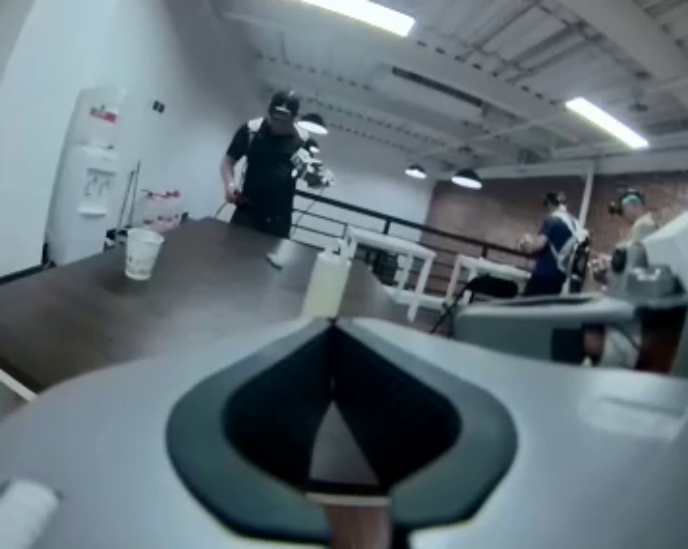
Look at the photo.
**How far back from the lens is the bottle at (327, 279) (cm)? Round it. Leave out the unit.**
49

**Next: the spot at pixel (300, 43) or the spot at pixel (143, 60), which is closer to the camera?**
spot at pixel (143, 60)

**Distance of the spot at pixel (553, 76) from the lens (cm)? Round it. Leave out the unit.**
219

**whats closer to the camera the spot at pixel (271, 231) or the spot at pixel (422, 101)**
spot at pixel (271, 231)

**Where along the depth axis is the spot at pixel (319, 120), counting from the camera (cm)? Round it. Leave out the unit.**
364

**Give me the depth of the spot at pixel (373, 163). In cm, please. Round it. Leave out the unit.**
471

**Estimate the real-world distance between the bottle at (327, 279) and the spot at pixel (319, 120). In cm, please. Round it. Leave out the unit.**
381

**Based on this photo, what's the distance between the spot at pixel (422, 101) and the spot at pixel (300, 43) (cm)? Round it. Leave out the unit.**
178

